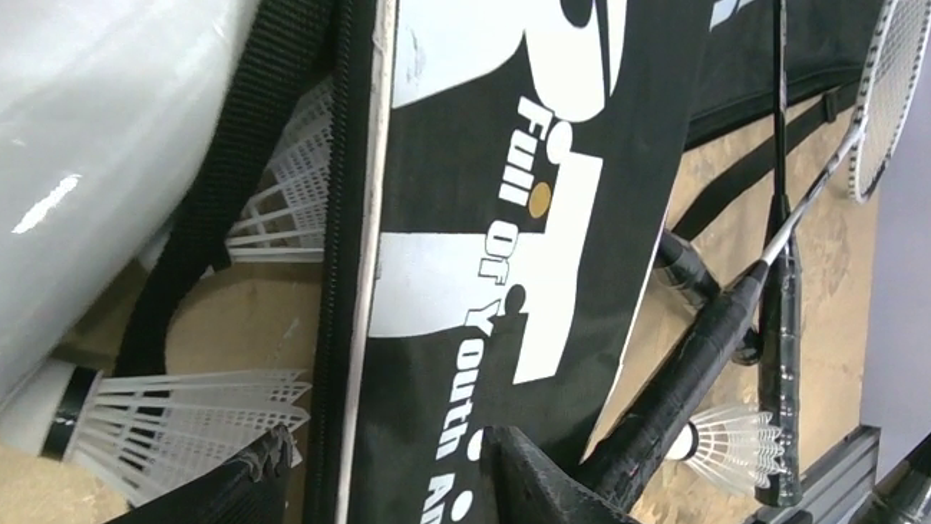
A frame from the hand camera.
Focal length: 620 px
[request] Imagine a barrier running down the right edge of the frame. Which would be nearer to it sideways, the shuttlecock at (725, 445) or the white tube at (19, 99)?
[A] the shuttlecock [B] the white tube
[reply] A
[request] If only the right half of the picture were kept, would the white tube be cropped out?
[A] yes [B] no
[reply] A
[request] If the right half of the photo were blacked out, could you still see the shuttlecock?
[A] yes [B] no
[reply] B
